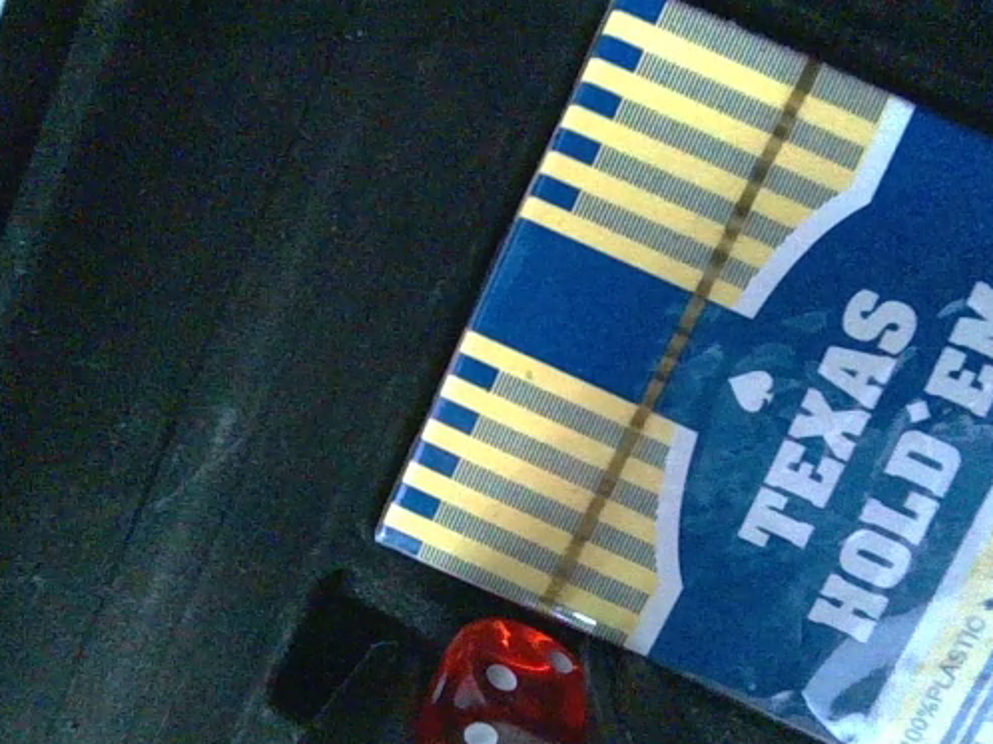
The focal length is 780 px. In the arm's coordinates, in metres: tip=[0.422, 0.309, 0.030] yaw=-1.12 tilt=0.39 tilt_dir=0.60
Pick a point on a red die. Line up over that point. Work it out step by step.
Red die: at (503, 707)
Where the gripper would land: (498, 678)
Offset right in the image: about 0.002 m
Offset up in the image: about 0.004 m
Image right, in the arm's axes = (cos(yaw), sin(yaw)) = (cos(-1.12), sin(-1.12)) = (0.436, -0.900)
Image up, in the arm's axes = (-sin(yaw), cos(yaw)) = (0.900, 0.436)
Move = offset right * image right + offset up * image up = 0.002 * (0.436, -0.900) + 0.004 * (0.900, 0.436) = (0.004, 0.000) m
Target = tip + move = (0.422, 0.309) + (0.004, 0.000) = (0.426, 0.309) m
Length of the move = sqrt(0.004^2 + 0.000^2) = 0.004 m
Lined up before moving (within 0.02 m)? 0.004 < 0.02, so yes
